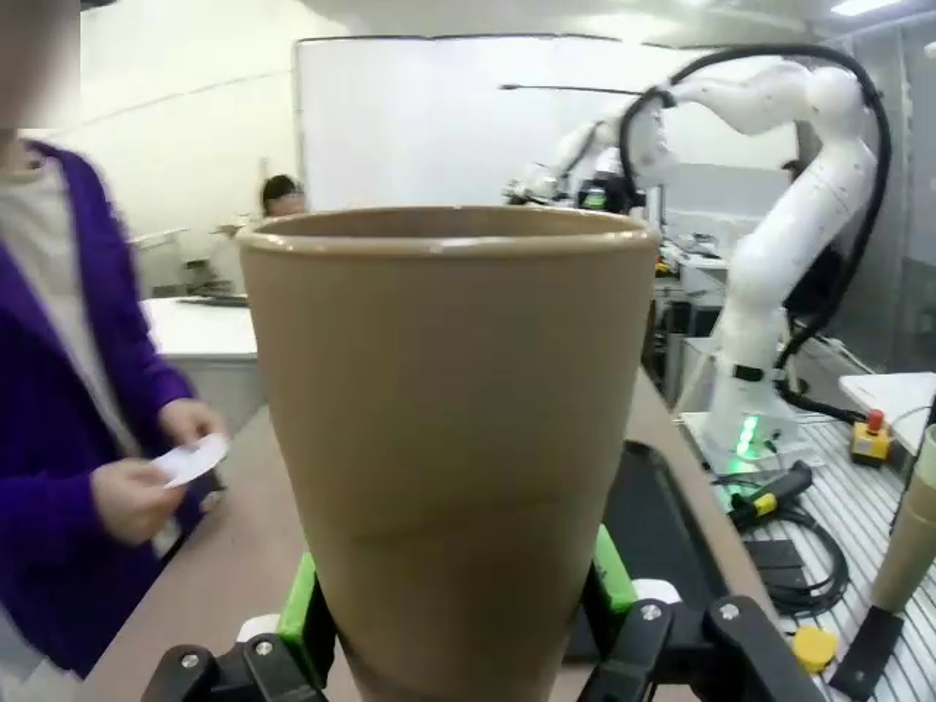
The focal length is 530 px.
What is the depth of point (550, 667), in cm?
11.0
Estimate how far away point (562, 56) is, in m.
2.814
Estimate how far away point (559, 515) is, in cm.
8.3
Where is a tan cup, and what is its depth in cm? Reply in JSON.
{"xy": [449, 351], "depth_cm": 6.4}
